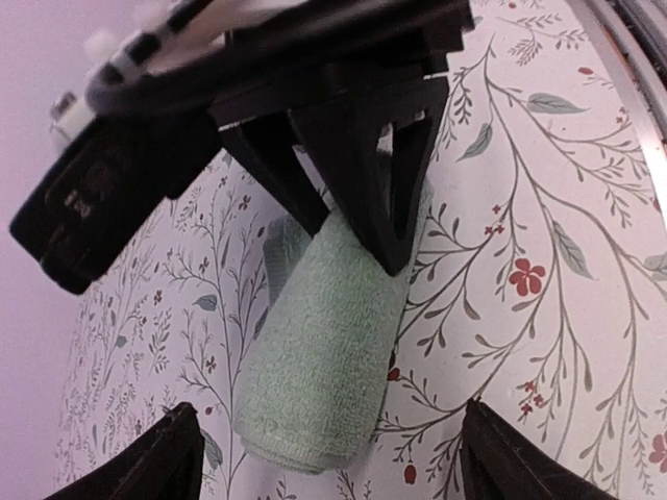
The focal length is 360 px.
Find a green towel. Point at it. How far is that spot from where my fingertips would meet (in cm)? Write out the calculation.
Where the fingertips would meet: pixel (331, 424), depth ≈ 9.4 cm
Green towel: pixel (314, 382), depth ≈ 11.2 cm
Ahead = object depth - fingertip depth = 11.2 - 9.4 = 1.8 cm
Right of the fingertips ≈ -0.6 cm
Down from the fingertips ≈ -0.6 cm
Straight-line distance = √(ahead² + right² + down²) = √(1.8² + (-0.6)² + (-0.6)²) = 2.0 cm
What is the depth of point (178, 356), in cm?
25.8
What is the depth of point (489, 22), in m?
0.195
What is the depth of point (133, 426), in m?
0.269
